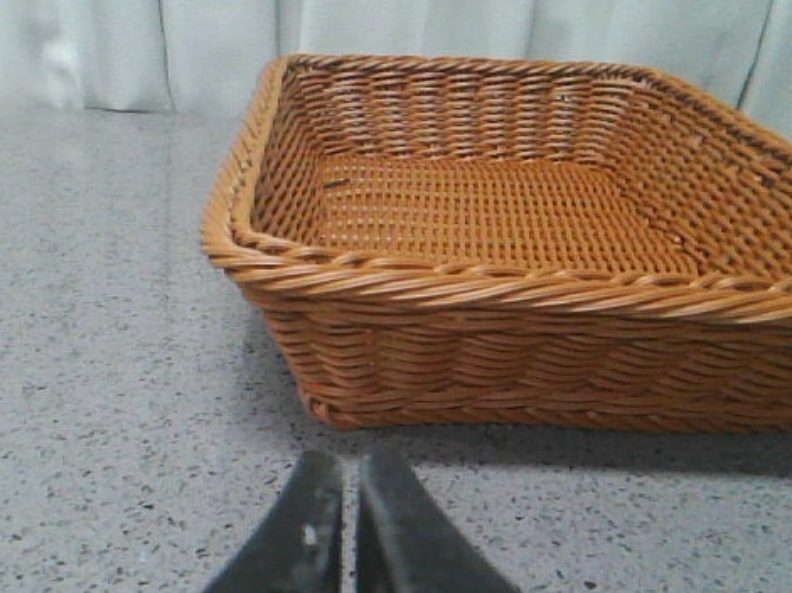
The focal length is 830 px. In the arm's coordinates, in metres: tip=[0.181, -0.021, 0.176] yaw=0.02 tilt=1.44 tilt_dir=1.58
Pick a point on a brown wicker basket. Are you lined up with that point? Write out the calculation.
Brown wicker basket: pixel (533, 278)
Where the gripper would land if lowered straight down: below the image
Error right in the image ≈ 0.051 m
Error up in the image ≈ 0.107 m
Image right, in the arm's axes = (cos(yaw), sin(yaw)) = (cos(0.02), sin(0.02)) = (1.000, 0.020)
Image up, in the arm's axes = (-sin(yaw), cos(yaw)) = (-0.020, 1.000)
Move = error right * image right + error up * image up = 0.051 * (1.000, 0.020) + 0.107 * (-0.020, 1.000) = (0.049, 0.108) m
Goal = tip + move = (0.181, -0.021) + (0.049, 0.108) = (0.230, 0.087) m
Distance to move = sqrt(0.049^2 + 0.108^2) = 0.119 m
Lined up (within 0.02 m)? 0.119 >= 0.02, so no
